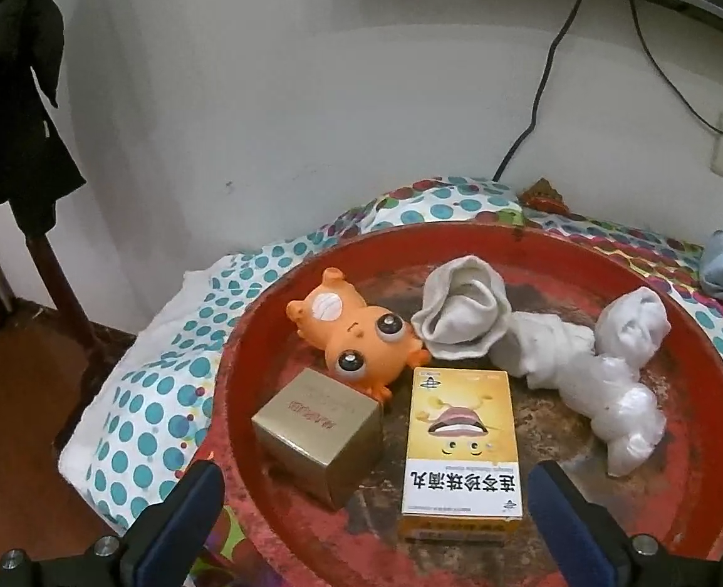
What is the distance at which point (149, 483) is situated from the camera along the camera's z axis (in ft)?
1.011

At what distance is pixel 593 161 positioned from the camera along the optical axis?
405 mm

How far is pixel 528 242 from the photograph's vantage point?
0.316 meters

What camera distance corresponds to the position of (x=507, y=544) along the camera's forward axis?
0.139 metres

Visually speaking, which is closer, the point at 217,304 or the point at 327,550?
the point at 327,550

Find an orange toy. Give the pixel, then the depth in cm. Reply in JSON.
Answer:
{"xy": [358, 337], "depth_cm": 20.5}

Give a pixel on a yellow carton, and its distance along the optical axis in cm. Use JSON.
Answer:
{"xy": [462, 444], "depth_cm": 15.7}

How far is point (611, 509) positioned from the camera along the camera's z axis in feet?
0.467

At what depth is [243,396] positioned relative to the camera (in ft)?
0.664

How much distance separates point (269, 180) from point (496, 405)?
0.546 meters

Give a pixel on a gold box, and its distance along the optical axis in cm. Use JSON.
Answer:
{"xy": [317, 431], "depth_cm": 15.2}

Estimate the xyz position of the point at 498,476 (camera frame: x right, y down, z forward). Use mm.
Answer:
(58, 75, 141)

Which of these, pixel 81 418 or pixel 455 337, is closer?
pixel 455 337

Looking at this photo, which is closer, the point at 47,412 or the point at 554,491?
the point at 554,491

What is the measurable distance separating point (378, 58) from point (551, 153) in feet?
0.820

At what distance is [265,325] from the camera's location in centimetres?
24.6

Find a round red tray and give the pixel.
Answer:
(709,431)

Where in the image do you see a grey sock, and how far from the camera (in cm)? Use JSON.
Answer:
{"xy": [462, 309], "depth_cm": 21.1}

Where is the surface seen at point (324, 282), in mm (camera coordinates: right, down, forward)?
(-23, -7, 236)

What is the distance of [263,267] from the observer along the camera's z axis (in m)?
0.611

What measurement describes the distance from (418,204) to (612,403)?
0.289 meters

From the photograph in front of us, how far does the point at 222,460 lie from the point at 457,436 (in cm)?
10.5
